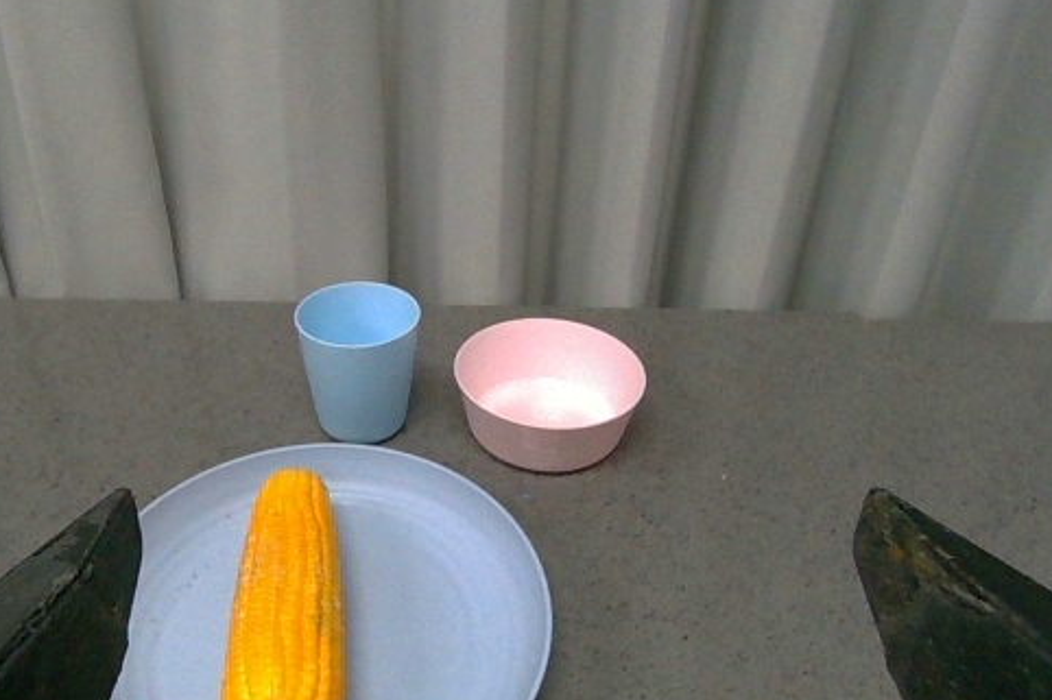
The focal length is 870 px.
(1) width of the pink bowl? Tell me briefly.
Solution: roughly 112mm
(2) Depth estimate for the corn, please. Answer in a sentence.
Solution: I'd estimate 355mm.
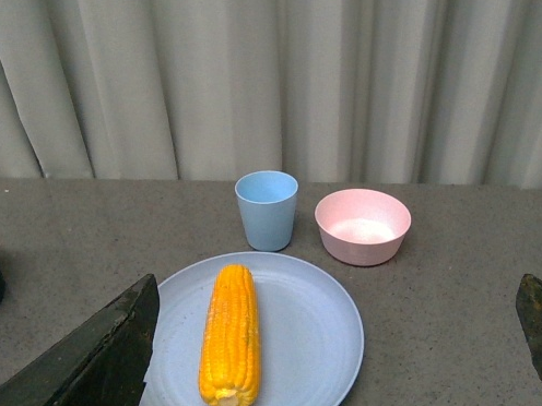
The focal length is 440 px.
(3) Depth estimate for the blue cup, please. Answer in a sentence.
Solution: I'd estimate 570mm.
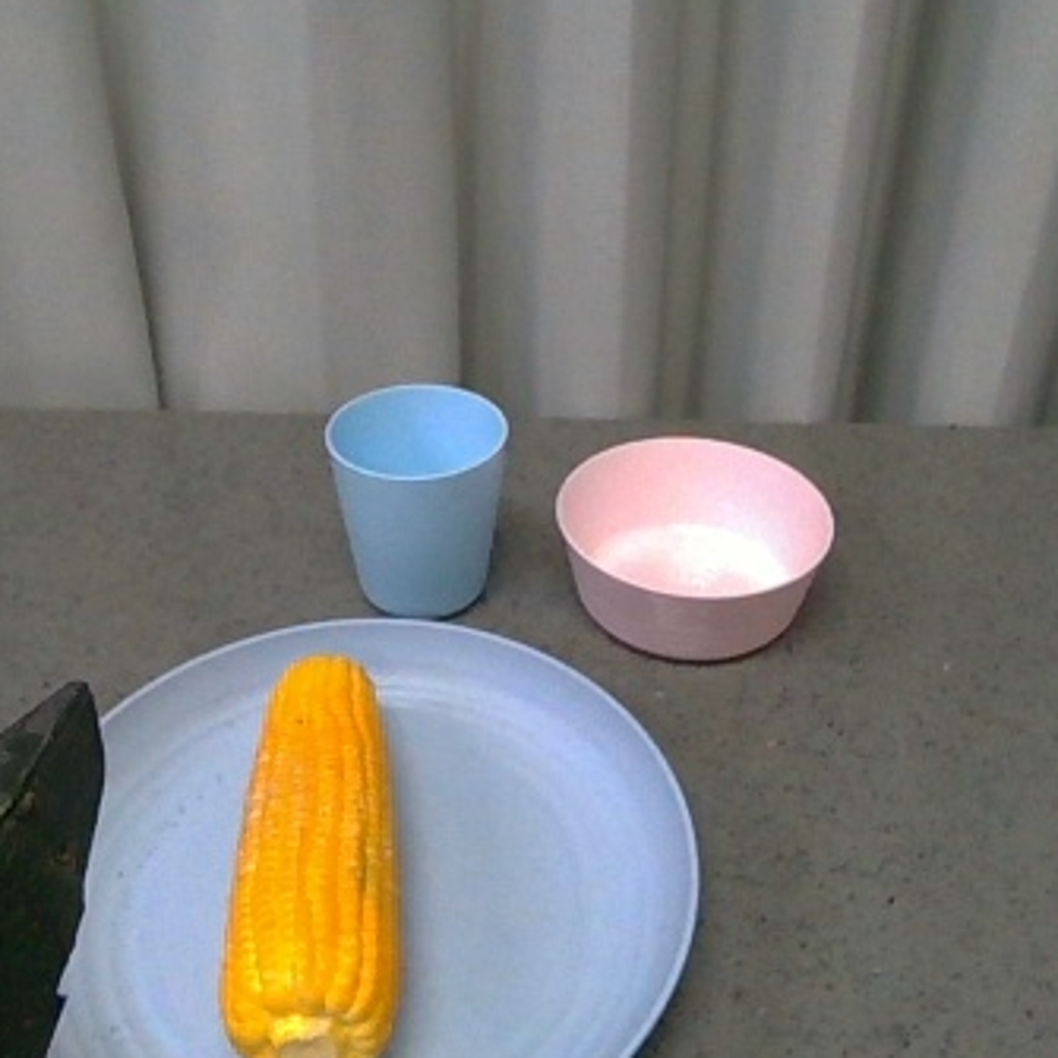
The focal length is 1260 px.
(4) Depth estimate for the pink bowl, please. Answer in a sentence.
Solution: I'd estimate 593mm.
